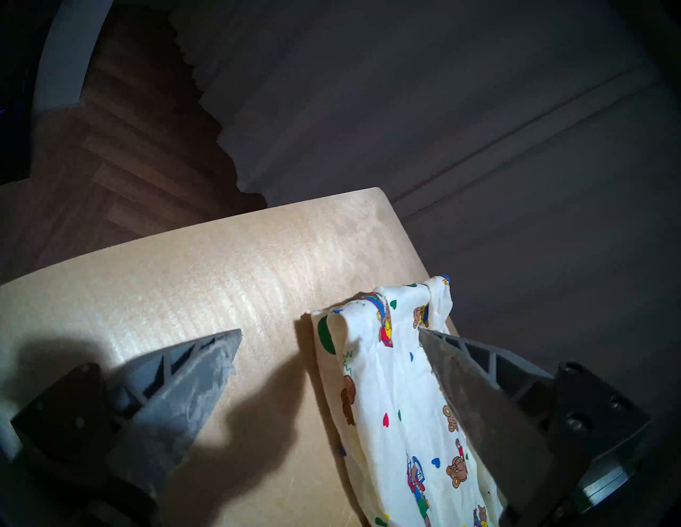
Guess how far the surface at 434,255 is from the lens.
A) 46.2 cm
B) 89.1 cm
B
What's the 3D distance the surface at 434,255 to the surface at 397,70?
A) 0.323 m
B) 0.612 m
B
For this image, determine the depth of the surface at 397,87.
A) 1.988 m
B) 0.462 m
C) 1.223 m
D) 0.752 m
D
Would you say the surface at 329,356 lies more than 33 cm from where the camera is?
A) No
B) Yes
A
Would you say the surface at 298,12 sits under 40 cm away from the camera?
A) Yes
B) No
B
